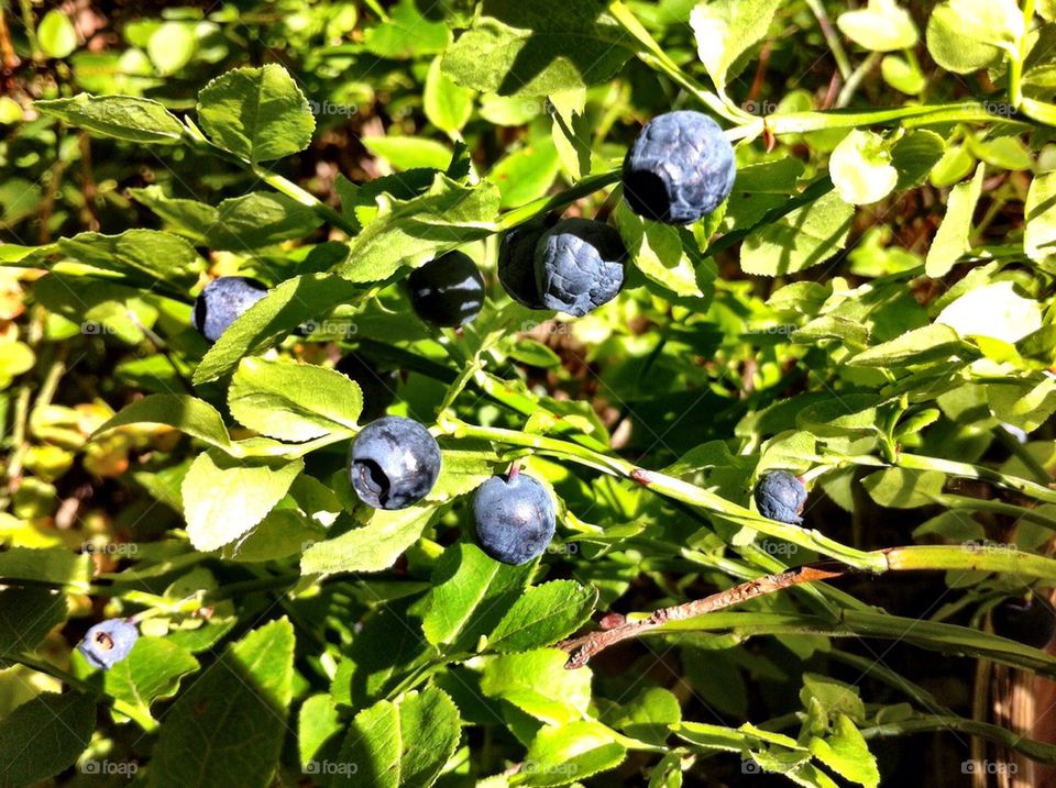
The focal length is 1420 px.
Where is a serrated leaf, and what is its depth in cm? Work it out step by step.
Location: (275, 320)
Endpoints: (194, 377), (341, 278)
Span in pixels = √((341 - 194)² + (377 - 278)²) = 177 px
True span ≈ 1.4 cm
Distance = focal length · true span / span in pixels = 1420 · 1.4 / 177 = 11.2 cm
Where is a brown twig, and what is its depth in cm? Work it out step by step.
Location: (690, 610)
Endpoints: (558, 647), (844, 568)
Span in pixels = √((844 - 558)² + (647 - 568)²) = 297 px
True span ≈ 2.7 cm
Distance = focal length · true span / span in pixels = 1420 · 2.7 / 297 = 12.9 cm
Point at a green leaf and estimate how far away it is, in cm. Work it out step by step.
Location: (232, 219)
Endpoints: (129, 192), (318, 225)
Span in pixels = √((318 - 129)² + (225 - 192)²) = 192 px
True span ≈ 1.8 cm
Distance = focal length · true span / span in pixels = 1420 · 1.8 / 192 = 13.3 cm
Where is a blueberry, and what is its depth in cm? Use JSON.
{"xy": [679, 168], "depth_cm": 10.3}
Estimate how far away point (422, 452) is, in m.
0.112
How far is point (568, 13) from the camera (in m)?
0.106
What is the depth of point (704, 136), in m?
0.105
